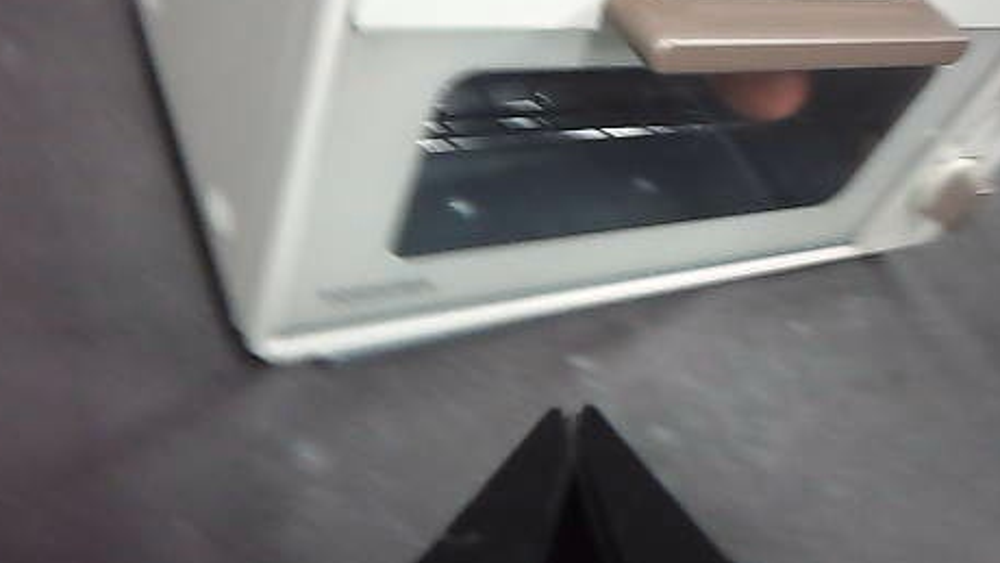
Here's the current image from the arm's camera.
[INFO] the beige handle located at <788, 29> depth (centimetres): 30.0
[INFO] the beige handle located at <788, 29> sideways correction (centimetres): right 6.4
